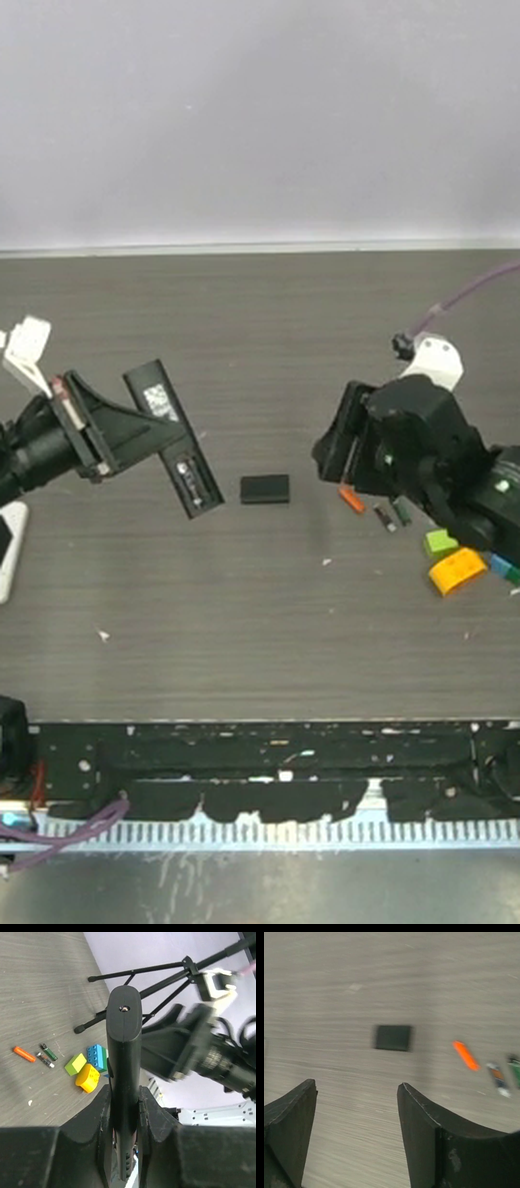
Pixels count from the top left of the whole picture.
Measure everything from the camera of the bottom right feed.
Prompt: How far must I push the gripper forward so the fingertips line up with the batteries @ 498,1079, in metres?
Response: 0.082 metres

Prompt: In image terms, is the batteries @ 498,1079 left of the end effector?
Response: no

